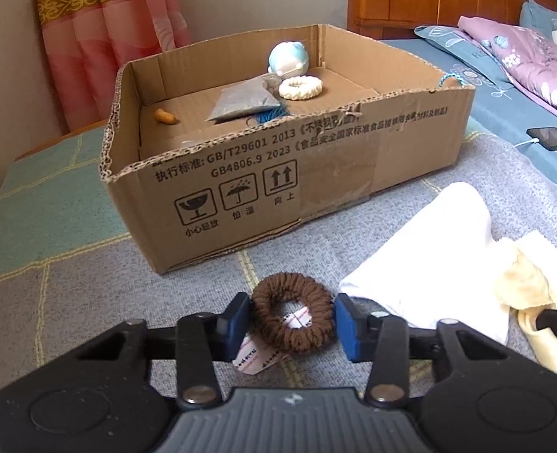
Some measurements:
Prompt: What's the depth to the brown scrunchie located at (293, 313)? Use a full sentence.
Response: The range from the camera to the brown scrunchie located at (293, 313) is 0.159 m.

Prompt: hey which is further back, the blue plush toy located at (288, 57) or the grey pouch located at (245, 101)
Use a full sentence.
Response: Seen from the camera, of the blue plush toy located at (288, 57) and the grey pouch located at (245, 101) the further one is the blue plush toy.

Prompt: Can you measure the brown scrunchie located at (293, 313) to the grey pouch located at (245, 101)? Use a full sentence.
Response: From the brown scrunchie located at (293, 313) to the grey pouch located at (245, 101) it is 0.198 m.

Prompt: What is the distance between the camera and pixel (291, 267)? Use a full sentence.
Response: The distance between the lens and pixel (291, 267) is 0.189 m.

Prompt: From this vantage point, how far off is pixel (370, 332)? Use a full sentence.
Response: Seen from the camera, pixel (370, 332) lies at a depth of 0.102 m.

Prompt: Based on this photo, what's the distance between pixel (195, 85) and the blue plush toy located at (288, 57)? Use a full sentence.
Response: distance from pixel (195, 85) to the blue plush toy located at (288, 57) is roughly 0.116 m

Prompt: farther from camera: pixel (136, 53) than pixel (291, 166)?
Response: Yes

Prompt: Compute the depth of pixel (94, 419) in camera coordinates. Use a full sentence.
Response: Pixel (94, 419) appears at a camera distance of 0.047 m.

